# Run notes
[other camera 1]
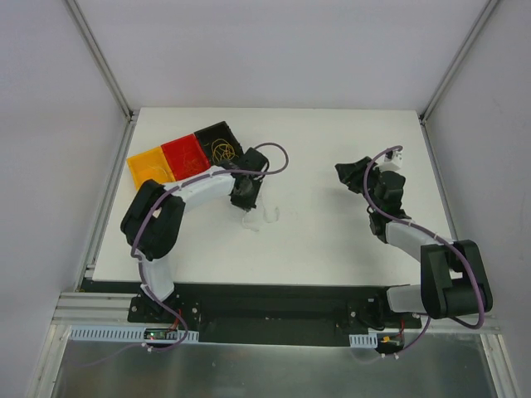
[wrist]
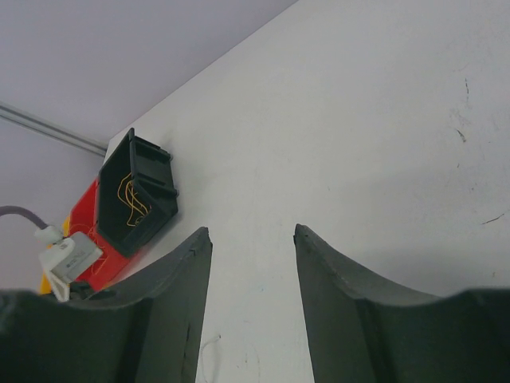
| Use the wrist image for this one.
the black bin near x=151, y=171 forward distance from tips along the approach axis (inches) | 10.0 |
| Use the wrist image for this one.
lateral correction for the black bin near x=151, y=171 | left |
